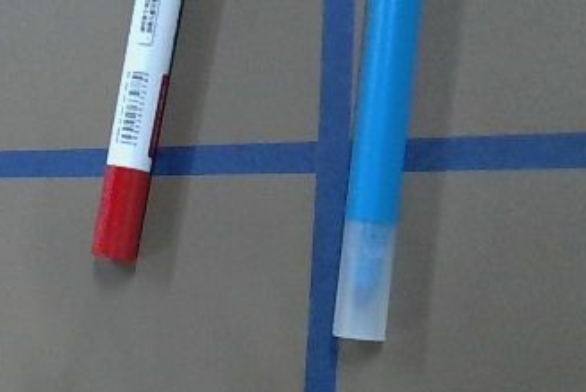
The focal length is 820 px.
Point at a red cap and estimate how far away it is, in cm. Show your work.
Position in the image: (125, 185)
Opposite edges: (112, 259), (129, 169)
Span in pixels = √((129 - 112)² + (259 - 169)²) = 92 px
Actual span ≈ 3.0 cm
Distance = focal length · actual span / span in pixels = 820 · 3.0 / 92 = 26.7 cm
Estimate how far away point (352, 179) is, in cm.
24.4
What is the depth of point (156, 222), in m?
0.284
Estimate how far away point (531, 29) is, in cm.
23.4
